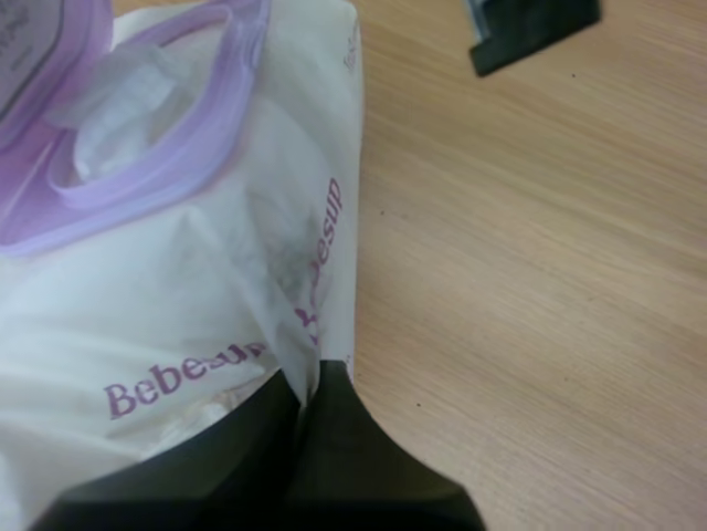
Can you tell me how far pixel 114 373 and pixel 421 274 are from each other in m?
0.135

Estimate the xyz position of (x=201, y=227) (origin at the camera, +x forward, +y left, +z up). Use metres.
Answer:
(0.096, 0.036, 0.008)

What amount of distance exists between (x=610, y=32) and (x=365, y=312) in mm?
253

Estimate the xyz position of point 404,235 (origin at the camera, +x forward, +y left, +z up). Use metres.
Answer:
(0.214, -0.022, 0.015)

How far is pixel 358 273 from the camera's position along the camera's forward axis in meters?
0.205

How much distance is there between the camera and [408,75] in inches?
10.11

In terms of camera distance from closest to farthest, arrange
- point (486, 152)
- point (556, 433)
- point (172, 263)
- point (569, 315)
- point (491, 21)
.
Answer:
point (491, 21) → point (172, 263) → point (556, 433) → point (569, 315) → point (486, 152)

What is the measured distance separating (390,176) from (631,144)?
0.467ft

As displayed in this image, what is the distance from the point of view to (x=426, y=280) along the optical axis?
8.08 inches

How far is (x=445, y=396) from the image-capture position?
18.4 centimetres

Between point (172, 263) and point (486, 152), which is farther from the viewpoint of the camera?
point (486, 152)

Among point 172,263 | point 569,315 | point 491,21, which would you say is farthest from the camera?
point 569,315

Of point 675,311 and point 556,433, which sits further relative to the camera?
point 675,311

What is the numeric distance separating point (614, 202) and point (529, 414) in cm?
12.4

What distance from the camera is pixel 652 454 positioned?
17.8 cm

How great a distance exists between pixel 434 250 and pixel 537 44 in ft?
0.478

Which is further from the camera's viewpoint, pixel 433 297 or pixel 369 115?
pixel 369 115

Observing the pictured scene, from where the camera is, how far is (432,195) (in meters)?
0.224

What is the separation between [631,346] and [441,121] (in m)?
0.151

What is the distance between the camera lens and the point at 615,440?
0.591 ft

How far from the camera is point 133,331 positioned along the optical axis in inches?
4.22

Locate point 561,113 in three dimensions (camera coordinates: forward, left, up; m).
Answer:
(0.251, -0.118, 0.089)

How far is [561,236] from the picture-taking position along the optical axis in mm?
218
